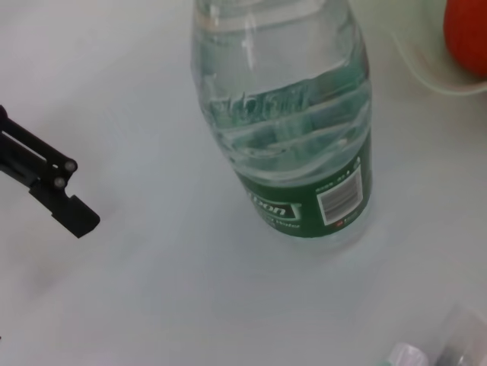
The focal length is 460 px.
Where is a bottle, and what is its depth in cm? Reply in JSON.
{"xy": [279, 66], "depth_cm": 13.2}
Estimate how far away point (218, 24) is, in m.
0.126
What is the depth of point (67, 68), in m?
0.353
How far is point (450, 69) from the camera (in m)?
0.265
